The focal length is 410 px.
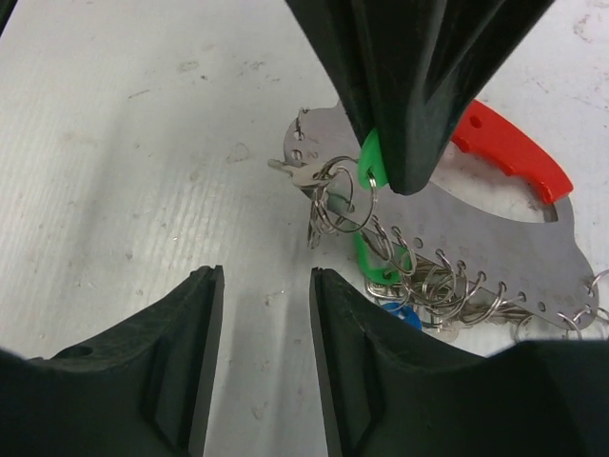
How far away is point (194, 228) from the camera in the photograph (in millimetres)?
189

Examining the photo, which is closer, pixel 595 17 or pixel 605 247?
pixel 605 247

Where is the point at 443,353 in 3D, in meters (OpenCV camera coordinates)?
(0.024, 0.022, 0.073)

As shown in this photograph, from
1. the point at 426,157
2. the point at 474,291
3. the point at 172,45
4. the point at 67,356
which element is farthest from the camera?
the point at 172,45

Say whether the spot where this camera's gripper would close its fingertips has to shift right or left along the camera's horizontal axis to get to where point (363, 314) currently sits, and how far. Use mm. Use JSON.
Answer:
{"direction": "right", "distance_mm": 28}

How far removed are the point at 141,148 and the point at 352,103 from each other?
5.30 inches

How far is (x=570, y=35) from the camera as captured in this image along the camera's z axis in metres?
0.235

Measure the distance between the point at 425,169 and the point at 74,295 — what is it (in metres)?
0.155

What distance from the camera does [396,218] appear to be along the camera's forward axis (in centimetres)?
15.7

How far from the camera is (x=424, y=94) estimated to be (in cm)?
9.2

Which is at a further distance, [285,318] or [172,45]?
[172,45]

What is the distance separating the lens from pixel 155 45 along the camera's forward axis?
21.8 cm

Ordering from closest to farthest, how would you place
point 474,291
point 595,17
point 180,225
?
point 474,291 → point 180,225 → point 595,17

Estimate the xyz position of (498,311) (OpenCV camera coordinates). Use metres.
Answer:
(0.081, 0.035, 0.178)

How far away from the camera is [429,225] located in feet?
0.530

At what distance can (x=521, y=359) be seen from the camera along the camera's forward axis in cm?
3.4

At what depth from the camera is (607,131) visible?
218mm

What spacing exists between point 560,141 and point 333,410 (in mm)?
186

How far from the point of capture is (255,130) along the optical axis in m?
0.206

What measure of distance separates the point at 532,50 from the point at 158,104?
0.202m

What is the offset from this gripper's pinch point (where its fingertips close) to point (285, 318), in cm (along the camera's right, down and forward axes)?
(0.6, 2.1, 3.1)

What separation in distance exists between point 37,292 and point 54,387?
16.5cm

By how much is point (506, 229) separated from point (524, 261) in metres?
0.014

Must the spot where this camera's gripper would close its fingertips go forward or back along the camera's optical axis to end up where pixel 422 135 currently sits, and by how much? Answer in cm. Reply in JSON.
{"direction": "back", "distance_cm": 4.5}

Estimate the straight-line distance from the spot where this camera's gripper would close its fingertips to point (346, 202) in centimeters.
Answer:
4.0

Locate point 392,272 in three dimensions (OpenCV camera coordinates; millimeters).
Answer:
(37, 19, 179)

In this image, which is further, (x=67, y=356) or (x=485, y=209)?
(x=485, y=209)
